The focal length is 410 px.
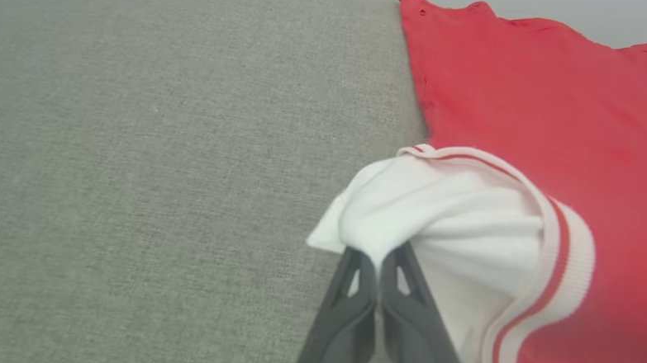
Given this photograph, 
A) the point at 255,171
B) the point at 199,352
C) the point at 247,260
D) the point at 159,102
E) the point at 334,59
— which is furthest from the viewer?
the point at 334,59

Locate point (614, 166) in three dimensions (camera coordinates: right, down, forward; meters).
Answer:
(0.196, -0.012, 0.245)

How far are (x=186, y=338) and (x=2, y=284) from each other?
84 millimetres

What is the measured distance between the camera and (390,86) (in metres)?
0.298

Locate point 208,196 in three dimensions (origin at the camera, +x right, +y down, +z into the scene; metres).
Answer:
(-0.059, 0.008, 0.225)

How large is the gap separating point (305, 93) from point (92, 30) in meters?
0.168

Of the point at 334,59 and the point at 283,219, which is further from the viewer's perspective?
the point at 334,59

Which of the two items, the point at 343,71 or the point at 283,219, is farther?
the point at 343,71

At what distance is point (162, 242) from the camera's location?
0.206 metres

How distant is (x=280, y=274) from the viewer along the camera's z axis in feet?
0.645

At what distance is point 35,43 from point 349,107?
22.1 cm

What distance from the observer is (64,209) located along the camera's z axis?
217 millimetres

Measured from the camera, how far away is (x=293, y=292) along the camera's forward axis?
0.626 feet

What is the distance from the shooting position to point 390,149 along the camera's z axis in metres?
0.252

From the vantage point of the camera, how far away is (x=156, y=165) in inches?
9.35

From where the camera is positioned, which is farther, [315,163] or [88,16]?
[88,16]

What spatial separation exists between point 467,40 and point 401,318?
1.115 ft

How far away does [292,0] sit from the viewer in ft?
1.281

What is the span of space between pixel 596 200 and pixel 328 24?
0.844ft

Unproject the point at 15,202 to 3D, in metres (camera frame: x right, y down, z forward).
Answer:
(-0.148, 0.011, 0.220)

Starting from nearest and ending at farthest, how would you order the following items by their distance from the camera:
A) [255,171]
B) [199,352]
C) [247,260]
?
[199,352] < [247,260] < [255,171]

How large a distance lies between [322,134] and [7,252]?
164mm

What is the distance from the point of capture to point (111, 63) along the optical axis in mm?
299
